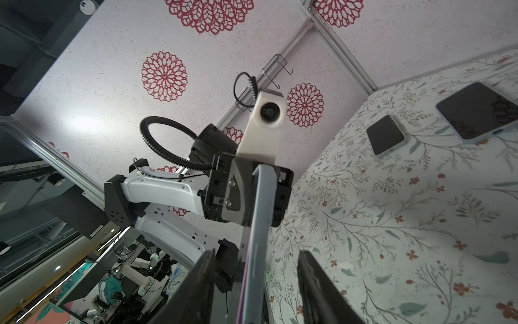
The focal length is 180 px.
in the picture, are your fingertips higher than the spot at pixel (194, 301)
yes
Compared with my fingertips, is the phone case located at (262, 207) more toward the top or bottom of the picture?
top
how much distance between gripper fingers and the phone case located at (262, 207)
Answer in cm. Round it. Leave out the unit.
3
